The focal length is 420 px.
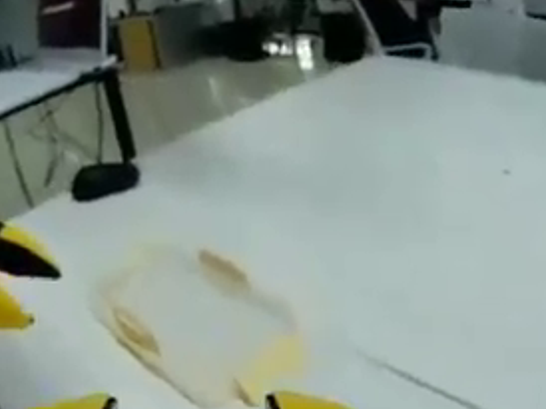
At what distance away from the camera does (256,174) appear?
1.835 ft

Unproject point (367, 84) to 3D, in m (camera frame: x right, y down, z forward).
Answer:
(0.221, -0.265, 0.914)

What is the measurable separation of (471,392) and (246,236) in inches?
10.59

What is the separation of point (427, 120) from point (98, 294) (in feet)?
1.95

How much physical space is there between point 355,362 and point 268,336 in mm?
71

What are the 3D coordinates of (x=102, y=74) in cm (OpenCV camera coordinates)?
(-26.4, -20.7, 60.5)

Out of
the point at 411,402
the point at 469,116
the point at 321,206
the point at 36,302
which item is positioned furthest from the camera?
the point at 469,116

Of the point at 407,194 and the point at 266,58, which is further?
the point at 266,58

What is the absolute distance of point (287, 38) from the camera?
4.96 metres

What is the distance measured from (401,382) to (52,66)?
2.406 ft

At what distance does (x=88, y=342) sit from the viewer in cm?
31.0

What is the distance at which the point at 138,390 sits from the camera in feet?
0.89

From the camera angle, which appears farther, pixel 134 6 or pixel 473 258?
pixel 134 6

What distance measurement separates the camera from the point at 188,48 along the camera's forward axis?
4.85m

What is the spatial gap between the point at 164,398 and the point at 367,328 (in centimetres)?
16.1

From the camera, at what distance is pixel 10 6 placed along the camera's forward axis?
4206mm

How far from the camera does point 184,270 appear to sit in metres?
0.39

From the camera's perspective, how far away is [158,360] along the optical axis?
29.6 cm

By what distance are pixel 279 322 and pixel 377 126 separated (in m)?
0.45

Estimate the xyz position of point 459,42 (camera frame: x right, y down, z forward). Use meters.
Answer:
(0.539, -0.435, 1.038)

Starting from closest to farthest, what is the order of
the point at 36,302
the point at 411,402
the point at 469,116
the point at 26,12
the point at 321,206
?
the point at 411,402 < the point at 36,302 < the point at 321,206 < the point at 469,116 < the point at 26,12

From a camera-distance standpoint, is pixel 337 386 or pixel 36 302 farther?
pixel 36 302

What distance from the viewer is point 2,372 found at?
273 millimetres
